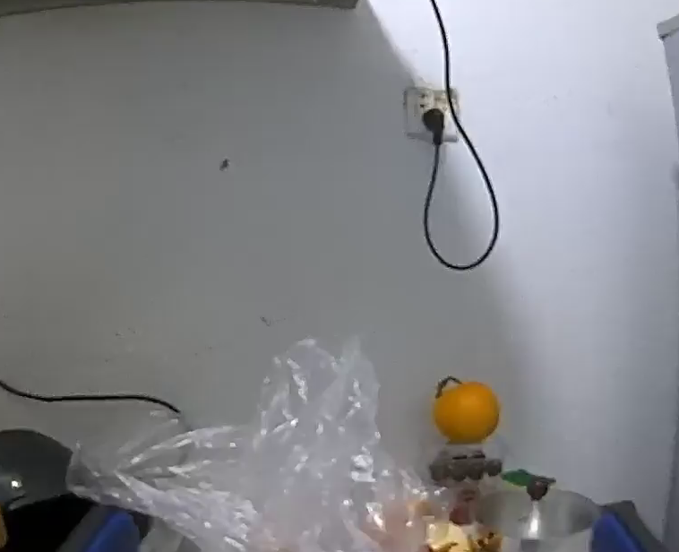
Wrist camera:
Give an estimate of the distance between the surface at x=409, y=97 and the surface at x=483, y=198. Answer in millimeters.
209
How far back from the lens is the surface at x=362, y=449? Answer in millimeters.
577
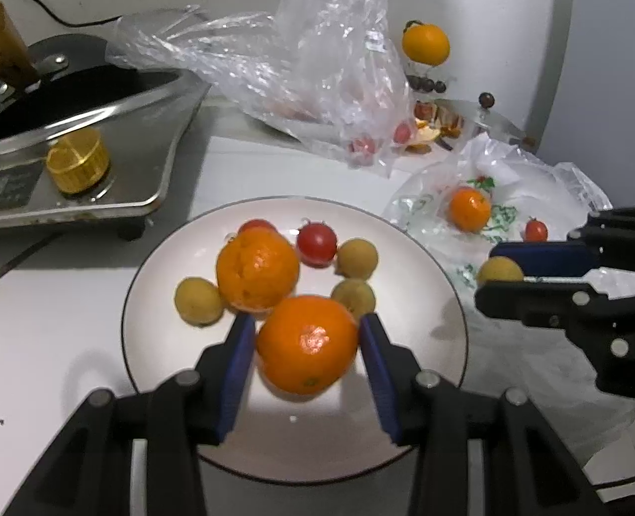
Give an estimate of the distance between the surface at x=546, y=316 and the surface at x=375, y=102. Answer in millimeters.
298
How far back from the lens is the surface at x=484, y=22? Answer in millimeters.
516
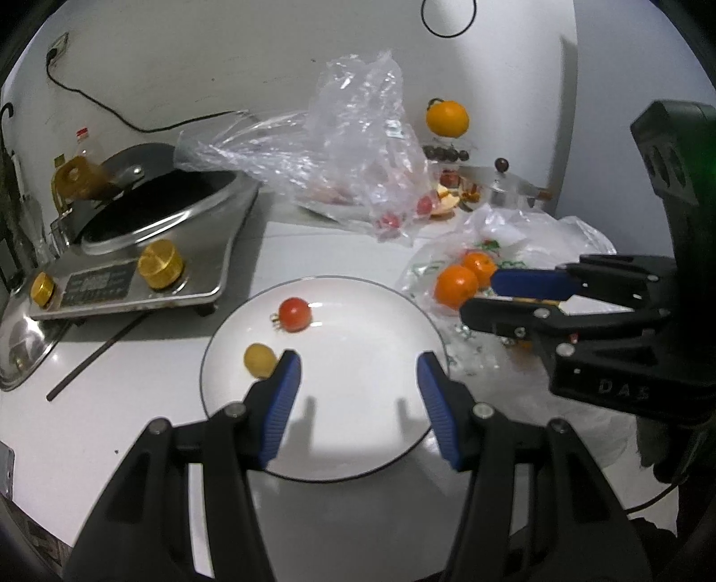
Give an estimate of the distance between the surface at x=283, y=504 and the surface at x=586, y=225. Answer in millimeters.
444
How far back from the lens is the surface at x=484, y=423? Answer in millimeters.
63
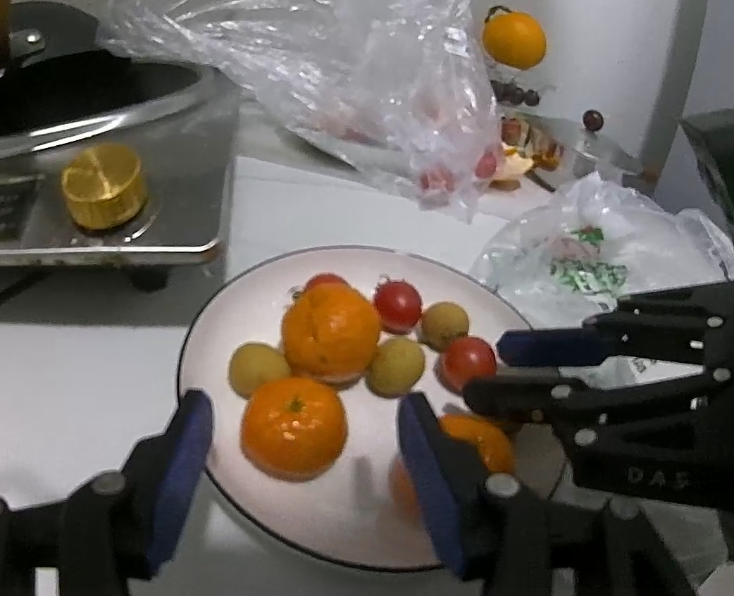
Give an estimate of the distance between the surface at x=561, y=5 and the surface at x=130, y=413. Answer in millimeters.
865
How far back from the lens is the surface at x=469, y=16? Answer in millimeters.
362
